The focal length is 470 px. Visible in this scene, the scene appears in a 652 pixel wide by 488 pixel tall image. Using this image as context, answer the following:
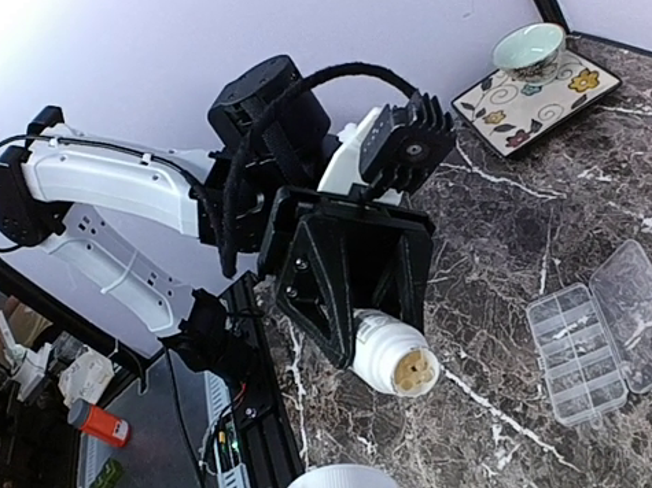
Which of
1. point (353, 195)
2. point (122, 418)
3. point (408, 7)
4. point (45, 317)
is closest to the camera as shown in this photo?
point (353, 195)

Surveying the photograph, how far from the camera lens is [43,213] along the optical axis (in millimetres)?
411

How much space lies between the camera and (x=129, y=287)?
0.50 metres

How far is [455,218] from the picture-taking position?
588mm

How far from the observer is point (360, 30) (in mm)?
678

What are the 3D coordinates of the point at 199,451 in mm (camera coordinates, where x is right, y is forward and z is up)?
(-181, 603, -291)

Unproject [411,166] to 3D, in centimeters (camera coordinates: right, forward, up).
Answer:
(4.4, 23.9, 4.0)

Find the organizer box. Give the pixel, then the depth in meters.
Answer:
[610,332], 0.353 meters

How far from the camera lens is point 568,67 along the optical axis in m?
0.61

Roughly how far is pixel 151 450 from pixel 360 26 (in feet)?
2.45

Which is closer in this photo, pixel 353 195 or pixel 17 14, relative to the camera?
pixel 353 195

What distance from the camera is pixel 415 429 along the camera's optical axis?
43.4 cm

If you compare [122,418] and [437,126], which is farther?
[122,418]

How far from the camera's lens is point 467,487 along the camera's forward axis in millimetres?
362

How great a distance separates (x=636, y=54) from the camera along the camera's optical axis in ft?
1.81

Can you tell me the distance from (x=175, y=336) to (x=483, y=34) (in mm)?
683

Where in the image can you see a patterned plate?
(555, 100)

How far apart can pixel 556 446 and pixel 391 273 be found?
0.730 feet

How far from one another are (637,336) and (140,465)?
0.72m
